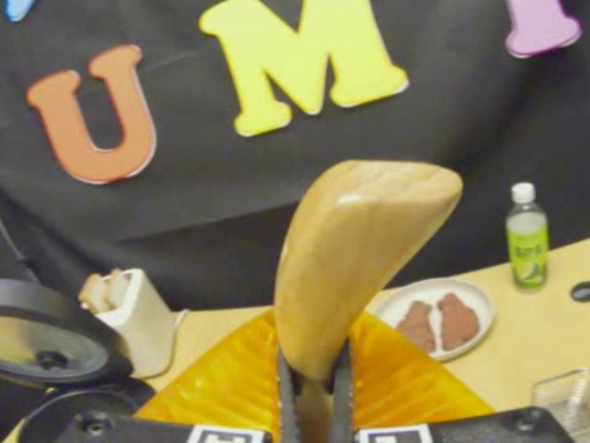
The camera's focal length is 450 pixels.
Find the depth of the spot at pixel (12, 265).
The camera is 95.8 cm from the spot at pixel (12, 265).
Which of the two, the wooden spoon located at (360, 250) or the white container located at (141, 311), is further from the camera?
The white container is the more distant one.
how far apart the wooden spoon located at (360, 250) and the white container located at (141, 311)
Roughly 70.6 cm.
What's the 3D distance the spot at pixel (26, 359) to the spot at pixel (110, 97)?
Just about 61.5 cm.
